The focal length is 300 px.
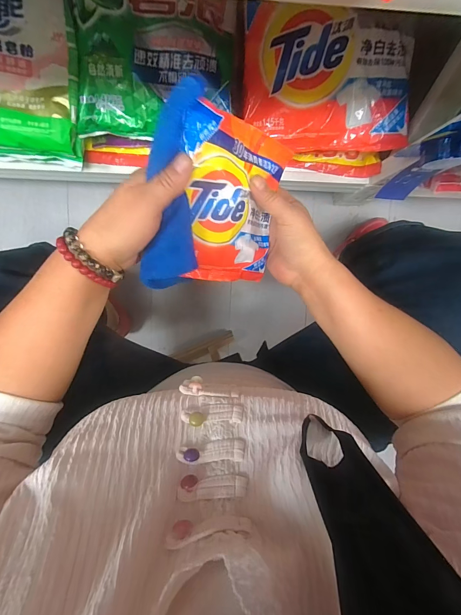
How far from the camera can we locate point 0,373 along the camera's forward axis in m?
0.26

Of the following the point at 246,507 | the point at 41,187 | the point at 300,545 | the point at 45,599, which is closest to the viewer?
the point at 45,599

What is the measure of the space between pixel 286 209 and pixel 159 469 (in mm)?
263

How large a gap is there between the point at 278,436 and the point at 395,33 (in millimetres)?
559

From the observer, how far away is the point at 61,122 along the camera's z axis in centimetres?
44.9

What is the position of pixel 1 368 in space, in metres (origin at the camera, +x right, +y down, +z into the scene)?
(-0.193, 0.052, 0.257)

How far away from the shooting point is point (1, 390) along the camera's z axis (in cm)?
26.0

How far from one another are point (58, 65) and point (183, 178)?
361 mm

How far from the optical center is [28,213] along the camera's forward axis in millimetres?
733

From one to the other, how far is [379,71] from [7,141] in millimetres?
564

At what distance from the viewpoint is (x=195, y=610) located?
0.15m

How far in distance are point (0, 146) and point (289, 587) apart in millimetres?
645

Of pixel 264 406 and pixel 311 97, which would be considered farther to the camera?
pixel 311 97

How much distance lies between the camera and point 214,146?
0.28 metres

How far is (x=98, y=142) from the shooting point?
0.53 meters

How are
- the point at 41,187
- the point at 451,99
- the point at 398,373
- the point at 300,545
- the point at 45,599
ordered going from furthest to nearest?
the point at 41,187
the point at 451,99
the point at 398,373
the point at 300,545
the point at 45,599

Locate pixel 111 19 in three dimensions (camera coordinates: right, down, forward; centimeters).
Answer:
(-16.3, -39.5, 41.8)

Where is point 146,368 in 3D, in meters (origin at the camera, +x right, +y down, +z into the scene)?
(-0.145, 0.106, 0.527)

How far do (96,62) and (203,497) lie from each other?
557 mm

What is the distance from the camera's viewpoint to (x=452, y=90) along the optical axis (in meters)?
0.42

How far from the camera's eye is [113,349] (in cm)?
50.3

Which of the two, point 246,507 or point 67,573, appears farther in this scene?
point 246,507

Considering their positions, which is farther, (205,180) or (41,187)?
(41,187)
